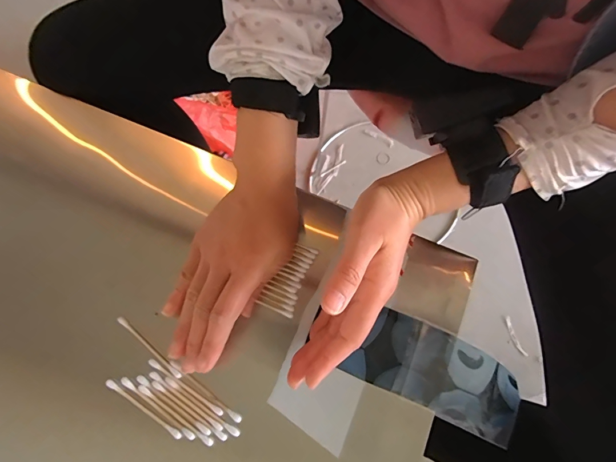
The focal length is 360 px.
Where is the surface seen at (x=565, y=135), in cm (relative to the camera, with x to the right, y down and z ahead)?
(16.3, -6.0, 23.1)

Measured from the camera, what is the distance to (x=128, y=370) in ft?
1.818

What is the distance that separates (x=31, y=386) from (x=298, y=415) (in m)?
0.425

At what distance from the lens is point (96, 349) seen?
54.2 cm

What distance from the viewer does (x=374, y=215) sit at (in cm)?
24.3

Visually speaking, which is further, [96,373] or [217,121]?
[217,121]

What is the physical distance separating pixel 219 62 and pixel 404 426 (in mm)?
320

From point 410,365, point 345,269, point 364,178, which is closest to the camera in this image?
point 345,269

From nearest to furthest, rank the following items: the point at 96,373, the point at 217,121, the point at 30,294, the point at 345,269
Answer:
the point at 345,269 < the point at 30,294 < the point at 96,373 < the point at 217,121

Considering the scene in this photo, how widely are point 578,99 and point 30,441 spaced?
2.328ft

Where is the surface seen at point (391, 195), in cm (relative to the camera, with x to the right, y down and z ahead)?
(5.9, -2.5, 25.8)

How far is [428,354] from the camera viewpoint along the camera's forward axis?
0.965 ft

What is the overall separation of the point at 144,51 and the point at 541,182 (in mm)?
432

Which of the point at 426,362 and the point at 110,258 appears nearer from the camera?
the point at 426,362

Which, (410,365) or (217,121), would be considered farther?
(217,121)

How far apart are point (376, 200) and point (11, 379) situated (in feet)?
1.789

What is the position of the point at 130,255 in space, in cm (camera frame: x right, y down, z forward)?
(-27.3, 3.7, 55.8)

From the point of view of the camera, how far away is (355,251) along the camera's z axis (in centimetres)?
23.2

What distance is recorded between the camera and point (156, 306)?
58.1 cm

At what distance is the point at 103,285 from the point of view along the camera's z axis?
54.3 centimetres

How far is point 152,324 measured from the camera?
576 millimetres

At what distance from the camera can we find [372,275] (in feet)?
0.798

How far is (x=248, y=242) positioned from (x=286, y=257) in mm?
35
